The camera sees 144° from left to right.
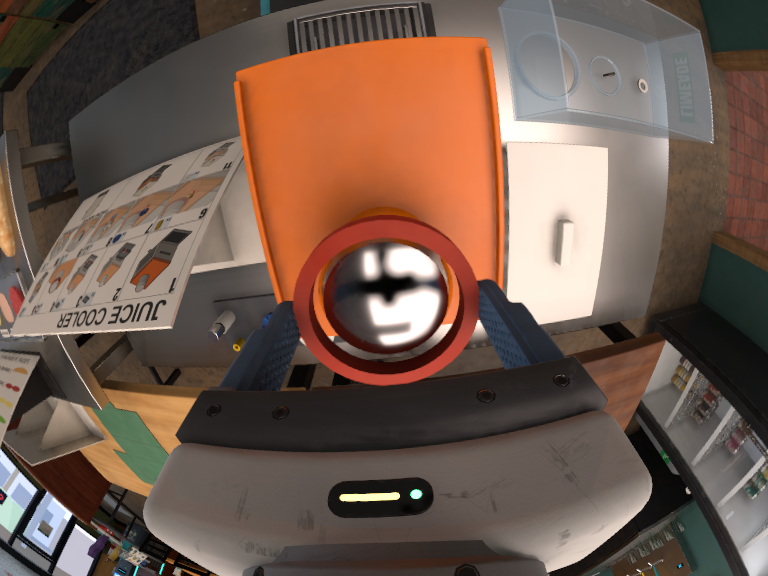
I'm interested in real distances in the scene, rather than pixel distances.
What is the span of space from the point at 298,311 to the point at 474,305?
9.2 cm

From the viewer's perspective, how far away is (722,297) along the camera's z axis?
106.7 cm

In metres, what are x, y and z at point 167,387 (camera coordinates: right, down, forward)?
(-0.445, 0.205, 0.497)

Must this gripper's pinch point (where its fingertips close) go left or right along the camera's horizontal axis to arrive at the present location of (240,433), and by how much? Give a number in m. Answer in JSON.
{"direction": "left", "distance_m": 0.036}

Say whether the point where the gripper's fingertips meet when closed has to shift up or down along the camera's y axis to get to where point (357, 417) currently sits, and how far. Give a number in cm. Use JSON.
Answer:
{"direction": "down", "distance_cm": 2.0}

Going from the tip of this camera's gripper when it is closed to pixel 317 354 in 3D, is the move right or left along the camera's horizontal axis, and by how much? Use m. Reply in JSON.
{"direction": "left", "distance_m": 0.039}

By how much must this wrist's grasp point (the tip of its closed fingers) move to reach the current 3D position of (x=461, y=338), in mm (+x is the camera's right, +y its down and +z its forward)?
(41, 18, 0)

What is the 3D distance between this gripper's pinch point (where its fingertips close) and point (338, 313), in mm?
27

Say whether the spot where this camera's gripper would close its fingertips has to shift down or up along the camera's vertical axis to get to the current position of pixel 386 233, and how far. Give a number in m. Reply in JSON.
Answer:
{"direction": "up", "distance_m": 0.035}

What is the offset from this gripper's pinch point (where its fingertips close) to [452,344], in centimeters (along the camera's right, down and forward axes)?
(3.7, 2.1, 0.1)

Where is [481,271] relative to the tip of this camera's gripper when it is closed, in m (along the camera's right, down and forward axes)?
(0.081, -0.024, 0.085)

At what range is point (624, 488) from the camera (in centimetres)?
3.5

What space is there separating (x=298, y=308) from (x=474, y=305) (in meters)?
0.092

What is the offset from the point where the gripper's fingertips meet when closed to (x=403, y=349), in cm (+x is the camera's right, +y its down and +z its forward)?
(1.0, 2.7, 1.7)

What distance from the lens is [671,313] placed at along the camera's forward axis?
4.109 feet

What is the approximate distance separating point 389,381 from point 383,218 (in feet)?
0.311

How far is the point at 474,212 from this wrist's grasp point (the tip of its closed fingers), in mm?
117

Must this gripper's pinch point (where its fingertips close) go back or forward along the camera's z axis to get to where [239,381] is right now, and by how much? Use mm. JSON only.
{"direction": "back", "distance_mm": 64}

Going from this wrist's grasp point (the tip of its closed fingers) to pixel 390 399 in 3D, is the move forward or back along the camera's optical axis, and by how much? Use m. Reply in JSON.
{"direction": "back", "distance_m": 0.093}

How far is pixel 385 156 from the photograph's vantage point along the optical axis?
0.211m
